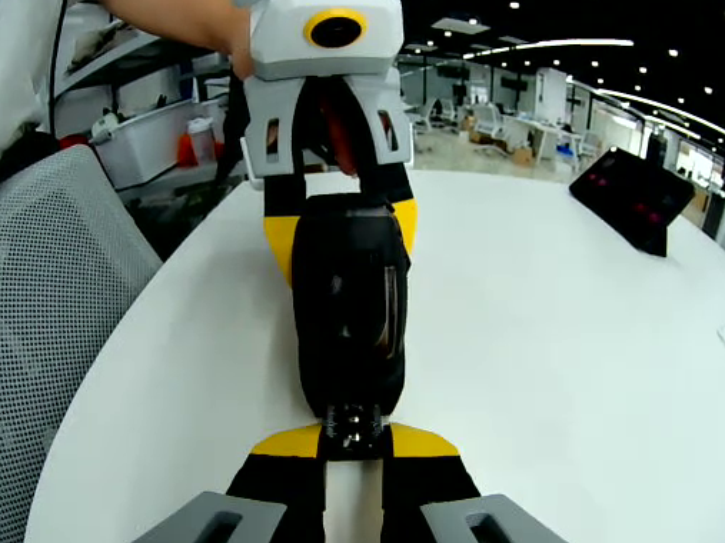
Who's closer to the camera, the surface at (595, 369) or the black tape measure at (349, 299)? The black tape measure at (349, 299)
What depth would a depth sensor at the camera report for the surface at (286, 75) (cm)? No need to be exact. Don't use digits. Thirteen centimetres
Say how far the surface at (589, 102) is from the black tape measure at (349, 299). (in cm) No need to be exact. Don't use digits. Six hundred twenty-seven centimetres
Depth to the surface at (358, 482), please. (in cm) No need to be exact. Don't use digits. Eleven centimetres
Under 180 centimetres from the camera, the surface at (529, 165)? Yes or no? No
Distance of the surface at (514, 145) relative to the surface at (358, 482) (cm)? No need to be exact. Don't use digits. Four hundred fifty-eight centimetres
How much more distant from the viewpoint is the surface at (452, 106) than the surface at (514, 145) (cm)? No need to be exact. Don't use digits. One hundred twenty-three centimetres
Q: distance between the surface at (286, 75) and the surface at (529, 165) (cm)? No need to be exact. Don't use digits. Four hundred five centimetres
